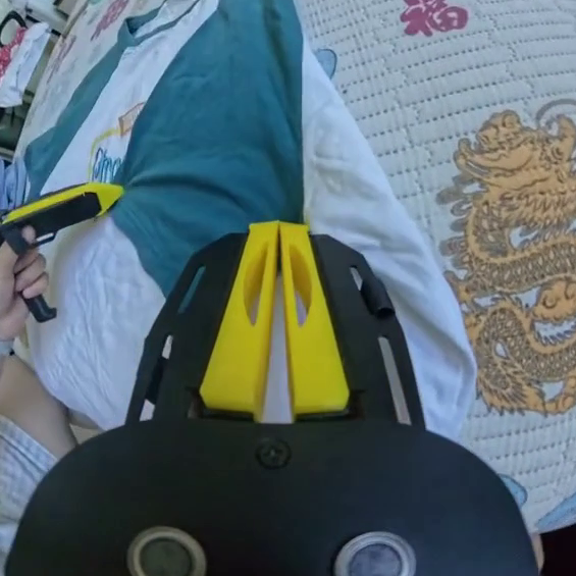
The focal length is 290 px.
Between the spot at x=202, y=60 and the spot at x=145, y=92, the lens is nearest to the spot at x=202, y=60.
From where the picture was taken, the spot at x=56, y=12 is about 28.9 inches away.
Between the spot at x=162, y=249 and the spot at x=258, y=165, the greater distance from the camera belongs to the spot at x=162, y=249.
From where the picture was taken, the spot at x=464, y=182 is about 4.4 inches away.
